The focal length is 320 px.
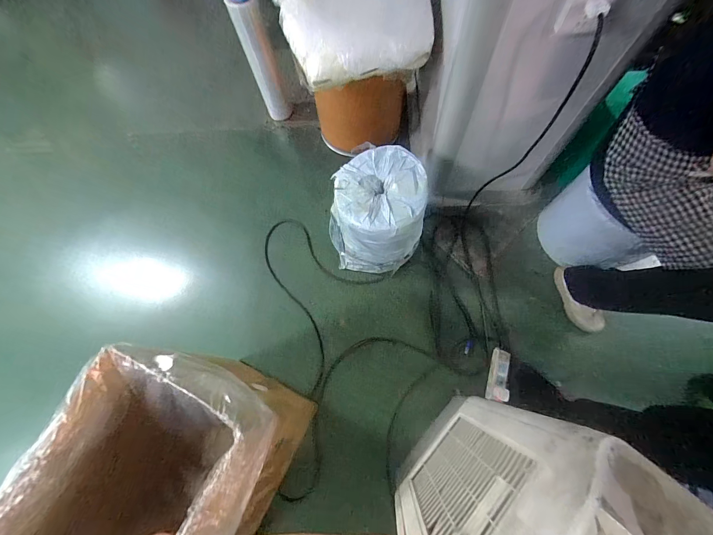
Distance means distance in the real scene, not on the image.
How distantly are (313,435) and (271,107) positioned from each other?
1.766 metres

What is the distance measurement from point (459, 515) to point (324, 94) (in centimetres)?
142.6

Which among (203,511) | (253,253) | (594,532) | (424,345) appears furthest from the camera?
(253,253)

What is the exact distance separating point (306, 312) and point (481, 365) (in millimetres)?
732

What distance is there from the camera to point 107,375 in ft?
2.201

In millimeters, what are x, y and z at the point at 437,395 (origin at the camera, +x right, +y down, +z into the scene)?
(312, 497, 1230)

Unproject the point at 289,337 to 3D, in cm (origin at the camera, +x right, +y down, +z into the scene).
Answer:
(-27.3, 28.6, 129.0)

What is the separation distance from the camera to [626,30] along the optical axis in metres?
0.719

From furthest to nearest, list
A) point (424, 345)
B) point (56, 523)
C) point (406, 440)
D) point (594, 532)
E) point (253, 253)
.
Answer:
point (253, 253) > point (424, 345) > point (406, 440) > point (56, 523) > point (594, 532)

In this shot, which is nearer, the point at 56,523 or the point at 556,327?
the point at 56,523

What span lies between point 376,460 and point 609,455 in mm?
982

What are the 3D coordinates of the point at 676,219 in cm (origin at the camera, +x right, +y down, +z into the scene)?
(88.7, -13.5, 88.0)

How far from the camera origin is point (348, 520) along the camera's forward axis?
42.28 inches

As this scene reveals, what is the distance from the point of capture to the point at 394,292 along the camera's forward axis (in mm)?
1353

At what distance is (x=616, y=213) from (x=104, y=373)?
1.407 meters

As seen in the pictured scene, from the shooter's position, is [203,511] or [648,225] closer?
[203,511]

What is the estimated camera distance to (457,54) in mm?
1048

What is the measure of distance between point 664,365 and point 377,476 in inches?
41.52

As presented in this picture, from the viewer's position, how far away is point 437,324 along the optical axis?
4.327ft

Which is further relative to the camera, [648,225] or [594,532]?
[648,225]

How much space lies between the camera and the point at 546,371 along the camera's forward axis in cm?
118.1

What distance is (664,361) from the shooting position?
1073 millimetres

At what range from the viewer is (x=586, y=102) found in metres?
0.935
